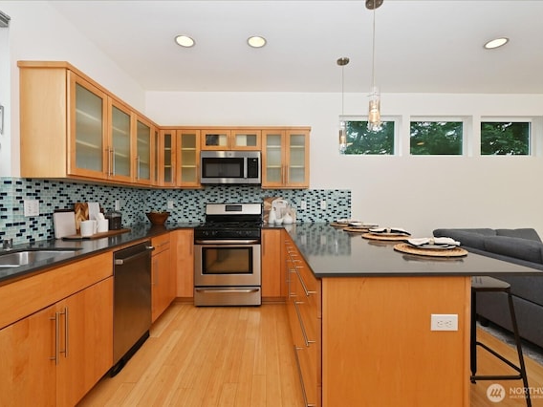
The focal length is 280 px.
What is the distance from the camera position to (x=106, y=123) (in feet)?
7.43

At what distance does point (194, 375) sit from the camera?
1917 mm

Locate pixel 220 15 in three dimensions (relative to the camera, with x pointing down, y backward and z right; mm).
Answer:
(-1496, -2226, -408)

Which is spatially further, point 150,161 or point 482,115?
point 482,115

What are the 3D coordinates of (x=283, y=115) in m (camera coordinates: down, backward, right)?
(-1.19, -3.78, 0.16)

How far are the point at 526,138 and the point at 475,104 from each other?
38.3 inches

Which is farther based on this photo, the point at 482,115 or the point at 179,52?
the point at 482,115

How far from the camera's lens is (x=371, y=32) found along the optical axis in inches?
97.0

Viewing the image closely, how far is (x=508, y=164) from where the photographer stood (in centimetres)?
390

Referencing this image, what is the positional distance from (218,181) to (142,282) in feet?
4.93

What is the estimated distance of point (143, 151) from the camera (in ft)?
10.1

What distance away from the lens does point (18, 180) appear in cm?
183

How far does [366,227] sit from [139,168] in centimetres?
238

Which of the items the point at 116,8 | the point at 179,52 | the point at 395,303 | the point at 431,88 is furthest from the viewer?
the point at 431,88

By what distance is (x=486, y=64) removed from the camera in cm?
305

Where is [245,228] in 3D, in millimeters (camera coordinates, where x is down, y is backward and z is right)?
(291, -3207, -303)

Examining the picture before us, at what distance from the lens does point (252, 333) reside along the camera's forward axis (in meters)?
2.52

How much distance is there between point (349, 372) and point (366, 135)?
340 cm

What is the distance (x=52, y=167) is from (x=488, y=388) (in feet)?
10.4

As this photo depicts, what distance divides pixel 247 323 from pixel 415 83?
3460mm

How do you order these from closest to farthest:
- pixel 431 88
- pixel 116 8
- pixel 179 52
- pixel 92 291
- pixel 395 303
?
1. pixel 395 303
2. pixel 92 291
3. pixel 116 8
4. pixel 179 52
5. pixel 431 88

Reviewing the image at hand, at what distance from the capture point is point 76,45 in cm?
237

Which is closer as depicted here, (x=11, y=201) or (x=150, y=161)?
(x=11, y=201)
